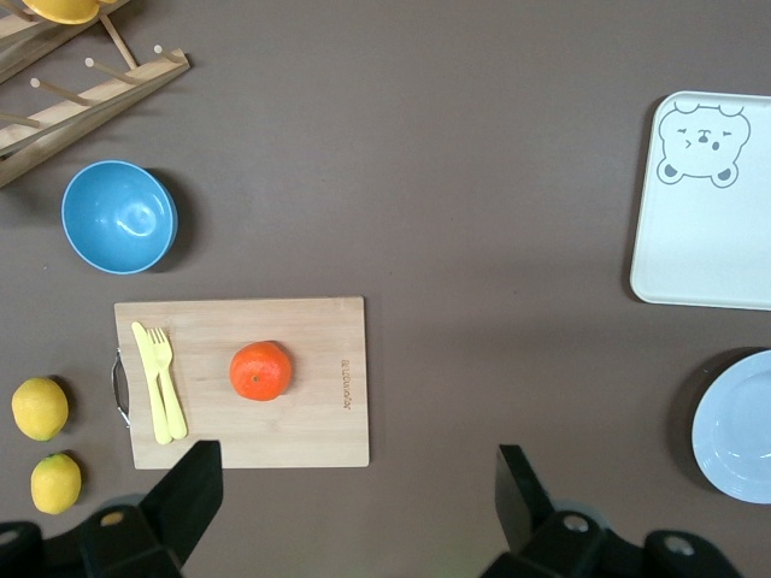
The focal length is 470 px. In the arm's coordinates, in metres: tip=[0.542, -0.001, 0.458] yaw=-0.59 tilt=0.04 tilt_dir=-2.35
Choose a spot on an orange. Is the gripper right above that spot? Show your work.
Orange: pixel (260, 366)
Spot straight below the gripper: (384, 298)
Error right in the picture ≈ -0.151 m
Error up in the picture ≈ -0.073 m
Picture right, in the arm's axes = (cos(yaw), sin(yaw)) = (cos(-0.59), sin(-0.59)) = (0.831, -0.556)
Picture up, in the arm's axes = (-sin(yaw), cos(yaw)) = (0.556, 0.831)
Move = error right * picture right + error up * picture up = -0.151 * (0.831, -0.556) + (-0.073) * (0.556, 0.831) = (-0.166, 0.023) m
Goal = tip + move = (0.542, -0.001) + (-0.166, 0.023) = (0.376, 0.022) m
Length of the move = sqrt((-0.166)^2 + 0.023^2) = 0.168 m
Lined up (within 0.02 m)? 0.168 >= 0.02, so no
